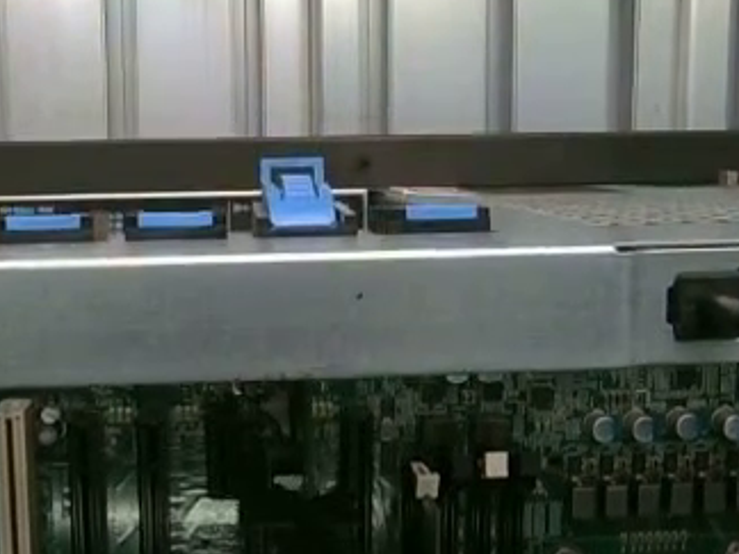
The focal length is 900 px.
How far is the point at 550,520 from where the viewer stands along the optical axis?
293 millimetres

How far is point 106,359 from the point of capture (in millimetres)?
114

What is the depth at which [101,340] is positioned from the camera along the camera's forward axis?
4.46 inches

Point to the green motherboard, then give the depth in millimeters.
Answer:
[528, 466], 274 millimeters

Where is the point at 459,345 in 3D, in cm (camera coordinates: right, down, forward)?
(1.2, 0.9, 12.2)

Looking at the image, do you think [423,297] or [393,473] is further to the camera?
[393,473]

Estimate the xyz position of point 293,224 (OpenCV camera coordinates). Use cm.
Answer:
(-1.2, -0.8, 14.4)

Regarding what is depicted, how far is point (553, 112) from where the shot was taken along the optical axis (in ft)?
0.969

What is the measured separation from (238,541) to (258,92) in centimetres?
14.0

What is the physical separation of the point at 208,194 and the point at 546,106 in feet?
0.369

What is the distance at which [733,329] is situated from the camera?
129 mm

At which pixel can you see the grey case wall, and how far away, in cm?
(208, 313), 11.5 cm

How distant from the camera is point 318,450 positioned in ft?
0.906

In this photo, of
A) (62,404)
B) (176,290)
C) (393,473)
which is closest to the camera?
(176,290)

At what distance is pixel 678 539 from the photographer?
301 mm

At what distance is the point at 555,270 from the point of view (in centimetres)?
12.3

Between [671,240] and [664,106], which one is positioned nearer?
[671,240]

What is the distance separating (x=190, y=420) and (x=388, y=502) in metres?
0.066

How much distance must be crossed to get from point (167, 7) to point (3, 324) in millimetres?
184
